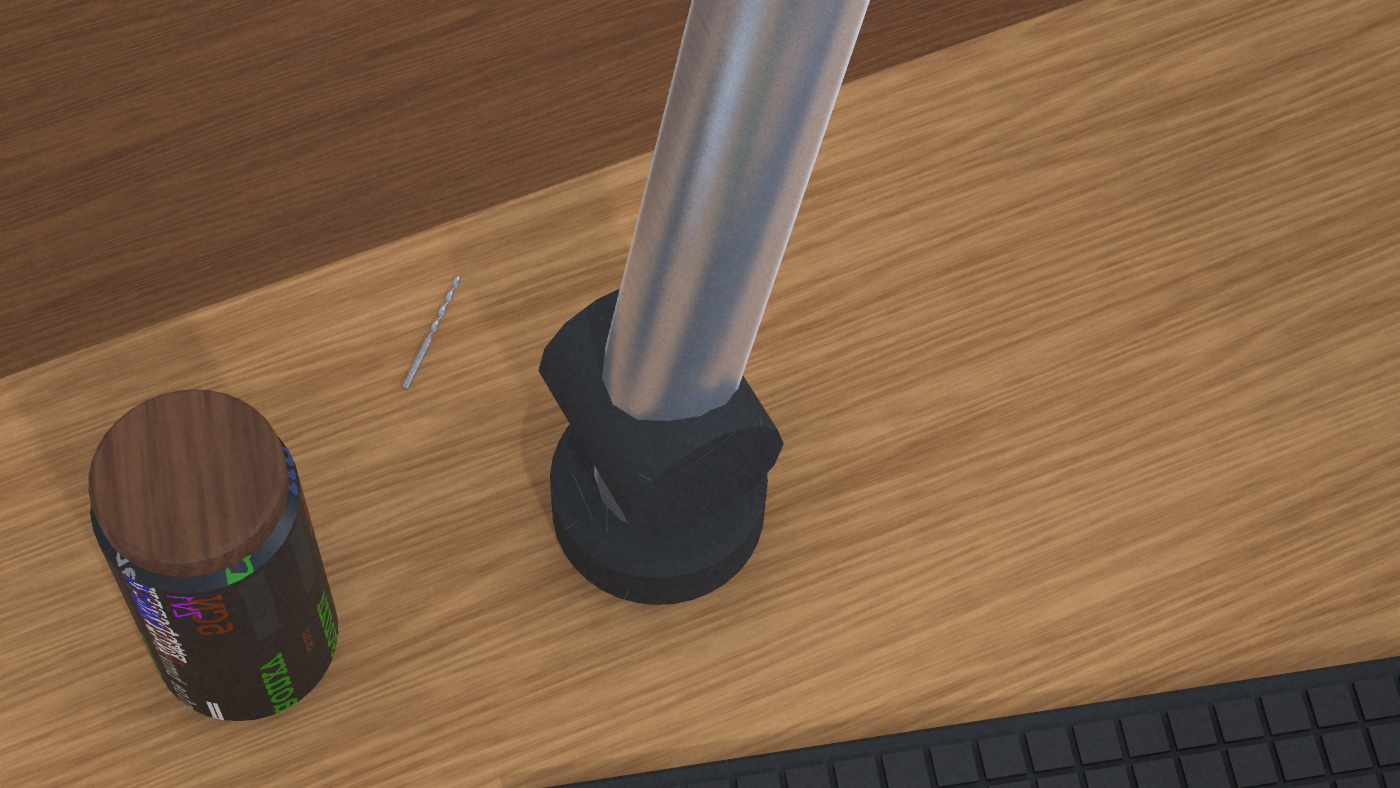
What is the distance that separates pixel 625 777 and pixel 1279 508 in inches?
11.73

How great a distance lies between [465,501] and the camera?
3.238 ft

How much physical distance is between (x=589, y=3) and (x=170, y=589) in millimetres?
1511

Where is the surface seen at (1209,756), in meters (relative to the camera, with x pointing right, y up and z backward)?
(0.197, -0.140, -0.923)

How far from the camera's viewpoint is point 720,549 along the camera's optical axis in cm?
94.2

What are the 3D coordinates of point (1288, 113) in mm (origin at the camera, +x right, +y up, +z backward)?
(269, 128, -1091)

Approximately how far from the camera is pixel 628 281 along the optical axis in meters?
0.83

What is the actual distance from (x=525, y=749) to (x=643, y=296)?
0.21m

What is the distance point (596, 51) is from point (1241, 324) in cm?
128.3

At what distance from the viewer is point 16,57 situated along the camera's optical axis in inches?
87.48

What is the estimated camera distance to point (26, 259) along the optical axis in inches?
83.35

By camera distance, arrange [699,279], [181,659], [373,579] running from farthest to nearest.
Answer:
[373,579], [181,659], [699,279]

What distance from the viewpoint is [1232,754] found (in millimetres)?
924

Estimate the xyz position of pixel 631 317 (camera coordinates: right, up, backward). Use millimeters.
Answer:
(-24, 27, -836)

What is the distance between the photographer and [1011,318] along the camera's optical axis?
3.396 ft

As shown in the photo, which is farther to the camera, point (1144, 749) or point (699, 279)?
point (1144, 749)

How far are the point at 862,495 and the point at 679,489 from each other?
0.431 feet

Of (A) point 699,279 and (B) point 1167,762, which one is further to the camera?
(B) point 1167,762

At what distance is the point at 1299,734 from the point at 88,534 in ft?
1.61

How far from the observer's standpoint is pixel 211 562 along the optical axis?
0.81 m

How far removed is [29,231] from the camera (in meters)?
2.13

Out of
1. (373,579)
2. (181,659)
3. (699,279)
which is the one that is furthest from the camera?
(373,579)
